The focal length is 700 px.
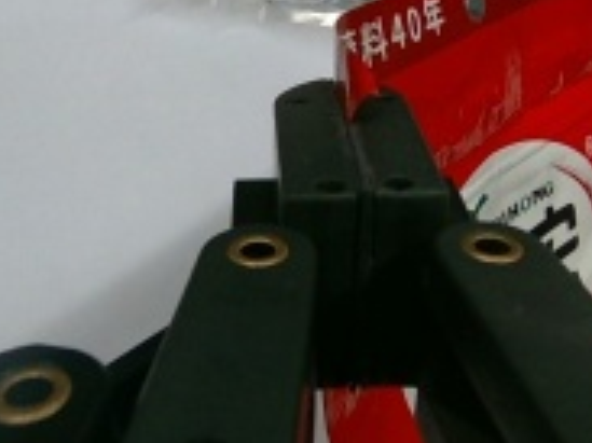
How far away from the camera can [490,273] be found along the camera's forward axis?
74mm

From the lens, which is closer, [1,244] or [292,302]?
[292,302]

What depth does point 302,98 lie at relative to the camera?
0.381 ft

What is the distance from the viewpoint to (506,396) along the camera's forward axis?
0.063m

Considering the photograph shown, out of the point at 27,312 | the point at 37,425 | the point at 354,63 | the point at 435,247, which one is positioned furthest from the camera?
the point at 27,312

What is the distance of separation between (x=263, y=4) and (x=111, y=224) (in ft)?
0.456

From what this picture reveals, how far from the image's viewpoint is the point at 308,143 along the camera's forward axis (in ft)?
0.320

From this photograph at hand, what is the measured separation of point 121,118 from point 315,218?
0.242 meters

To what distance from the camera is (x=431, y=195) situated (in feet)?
0.279

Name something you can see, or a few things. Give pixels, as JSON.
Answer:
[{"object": "red packet", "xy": [551, 127]}]

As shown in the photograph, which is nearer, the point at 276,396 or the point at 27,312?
the point at 276,396

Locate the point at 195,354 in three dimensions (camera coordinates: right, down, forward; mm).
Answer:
(-9, 12, 64)

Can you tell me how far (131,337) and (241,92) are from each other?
127 millimetres

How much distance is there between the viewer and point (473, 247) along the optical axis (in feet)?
0.262

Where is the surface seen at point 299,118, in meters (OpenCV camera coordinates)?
(0.001, -0.016, 0.106)

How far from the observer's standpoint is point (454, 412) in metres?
0.080

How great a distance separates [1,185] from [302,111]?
0.700ft

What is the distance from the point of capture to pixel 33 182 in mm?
287
